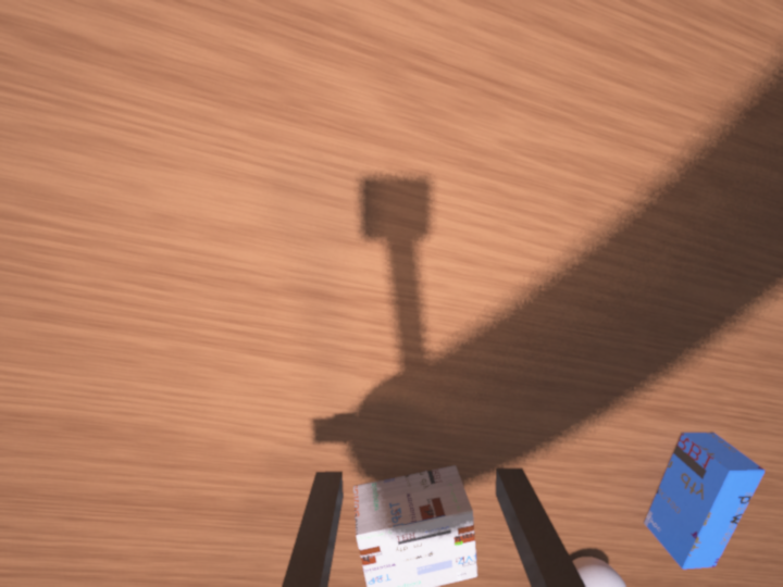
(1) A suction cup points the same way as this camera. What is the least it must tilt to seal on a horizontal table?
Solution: Approx. 21°
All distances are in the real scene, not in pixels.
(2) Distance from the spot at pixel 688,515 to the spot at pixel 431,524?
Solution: Approx. 18.1 cm
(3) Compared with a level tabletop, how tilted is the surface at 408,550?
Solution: Approx. 0°
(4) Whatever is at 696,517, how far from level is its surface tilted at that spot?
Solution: Approx. 90°
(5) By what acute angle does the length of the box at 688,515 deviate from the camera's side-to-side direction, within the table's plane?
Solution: Approx. 84°
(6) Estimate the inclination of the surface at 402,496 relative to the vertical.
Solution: Approx. 0°
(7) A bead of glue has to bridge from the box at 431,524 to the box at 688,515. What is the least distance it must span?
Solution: Approx. 14.5 cm
